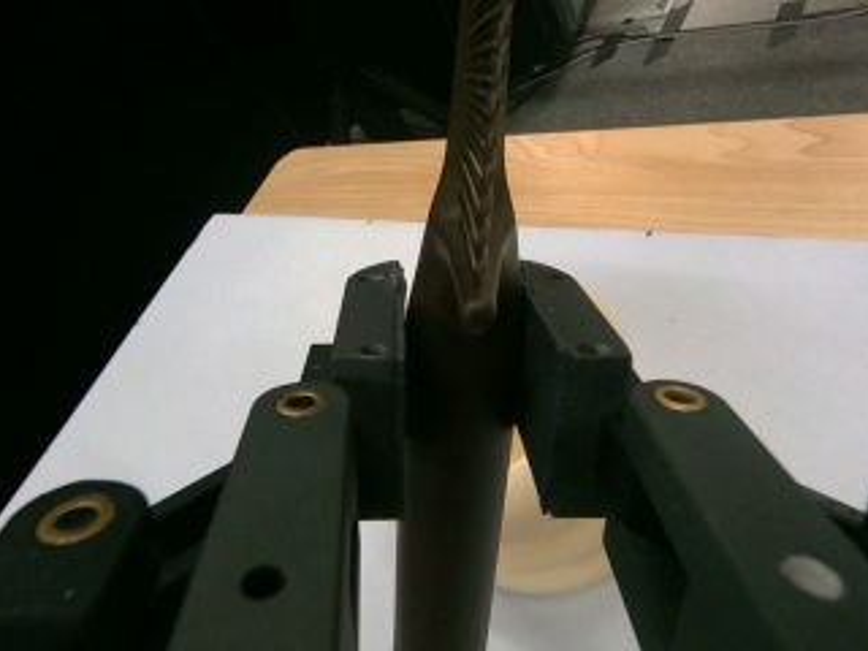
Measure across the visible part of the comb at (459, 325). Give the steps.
True size ≈ 1.6 cm
Edges: (408, 323), (513, 328)
Apparent size = √((513 - 408)² + (328 - 323)²) = 105 px
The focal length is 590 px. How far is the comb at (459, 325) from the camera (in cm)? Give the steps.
Distance = focal length × true size / apparent size = 590 × 1.6 / 105 = 9.0 cm
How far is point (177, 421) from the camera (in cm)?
41.0
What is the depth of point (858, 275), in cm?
24.9
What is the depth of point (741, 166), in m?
0.333
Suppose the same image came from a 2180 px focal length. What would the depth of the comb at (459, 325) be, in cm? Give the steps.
Distance = focal length × true size / apparent size = 2180 × 1.6 / 105 = 33.2 cm
